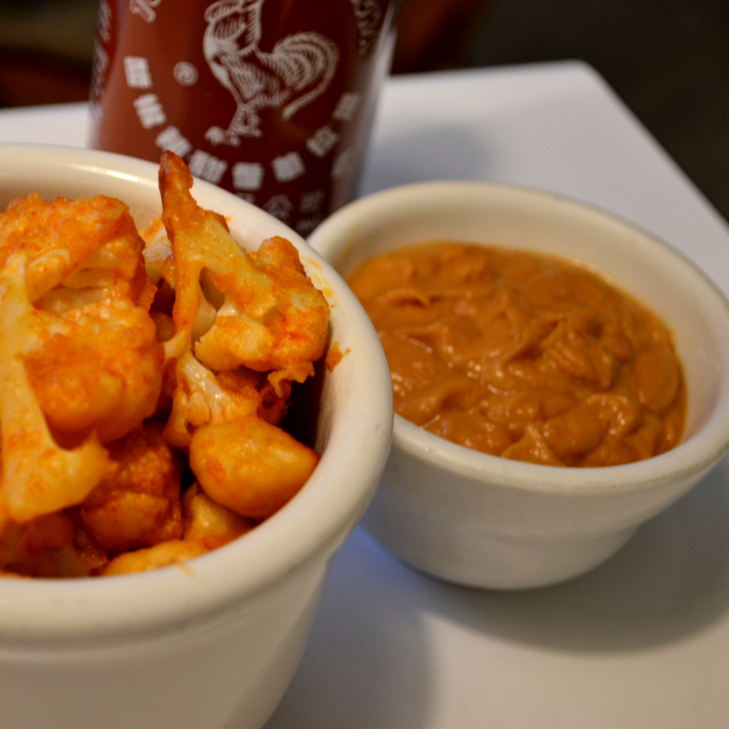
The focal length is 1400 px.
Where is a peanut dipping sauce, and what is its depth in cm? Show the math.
Location: (521, 356)
Endpoints: (348, 278), (682, 419)
Size in pixels = sqrt((682 - 348)**2 + (419 - 278)**2) = 363 px
True size ~ 8.3 cm
Distance from the camera = focal length * true size / size in pixels = 1400 * 8.3 / 363 = 32.0 cm
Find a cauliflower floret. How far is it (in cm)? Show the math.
Location: (61, 338)
Endpoints: (61, 508), (64, 200)
Size in pixels = sqrt((64 - 61)**2 + (508 - 200)**2) = 308 px
True size ~ 4.8 cm
Distance from the camera = focal length * true size / size in pixels = 1400 * 4.8 / 308 = 21.8 cm
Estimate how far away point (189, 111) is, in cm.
32.6
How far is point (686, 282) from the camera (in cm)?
33.1
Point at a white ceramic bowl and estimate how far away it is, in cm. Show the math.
Location: (523, 496)
Endpoints: (539, 585), (545, 195)
Size in pixels = sqrt((545 - 539)**2 + (585 - 195)**2) = 390 px
True size ~ 8.0 cm
Distance from the camera = focal length * true size / size in pixels = 1400 * 8.0 / 390 = 28.7 cm
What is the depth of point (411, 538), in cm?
28.6
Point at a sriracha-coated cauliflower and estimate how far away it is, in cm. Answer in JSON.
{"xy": [48, 386], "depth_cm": 21.2}
